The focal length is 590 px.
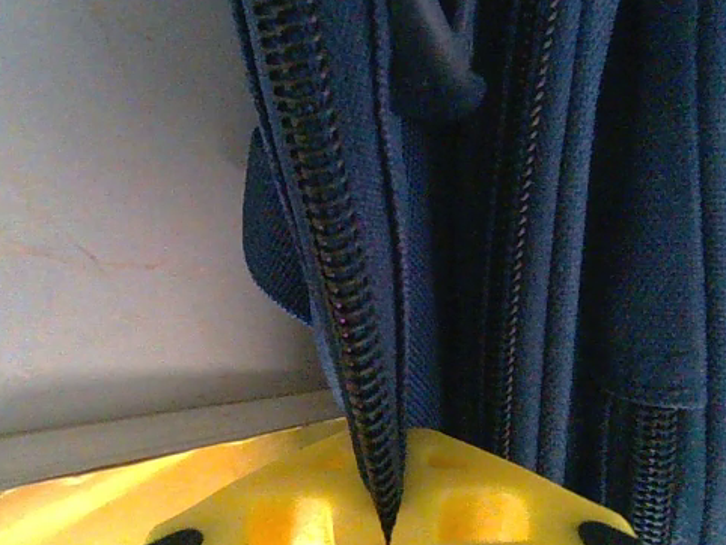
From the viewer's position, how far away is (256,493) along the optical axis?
0.242ft

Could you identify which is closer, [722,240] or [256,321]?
[722,240]

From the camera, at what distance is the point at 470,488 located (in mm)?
73

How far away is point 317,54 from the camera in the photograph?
0.206ft

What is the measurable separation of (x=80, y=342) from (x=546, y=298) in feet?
0.320

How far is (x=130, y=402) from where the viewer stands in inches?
5.68

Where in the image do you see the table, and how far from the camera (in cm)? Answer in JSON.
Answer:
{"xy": [65, 182], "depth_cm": 11.6}

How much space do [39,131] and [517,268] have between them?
9.0 cm

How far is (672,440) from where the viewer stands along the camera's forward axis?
11.4 cm

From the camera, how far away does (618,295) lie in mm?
112

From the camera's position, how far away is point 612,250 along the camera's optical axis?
0.368 ft

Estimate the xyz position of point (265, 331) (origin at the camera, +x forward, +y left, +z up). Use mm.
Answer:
(166, 27, -16)

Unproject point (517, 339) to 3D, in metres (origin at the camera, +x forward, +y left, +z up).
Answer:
(0.097, -0.025, -0.011)

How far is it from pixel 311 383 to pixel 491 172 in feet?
0.364

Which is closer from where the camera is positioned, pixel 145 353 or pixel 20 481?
pixel 20 481

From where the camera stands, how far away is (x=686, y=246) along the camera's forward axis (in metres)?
0.105

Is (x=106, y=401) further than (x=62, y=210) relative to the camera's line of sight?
Yes

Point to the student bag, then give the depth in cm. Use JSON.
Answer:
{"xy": [652, 182], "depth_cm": 10.6}

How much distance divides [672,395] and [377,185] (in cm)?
7.4
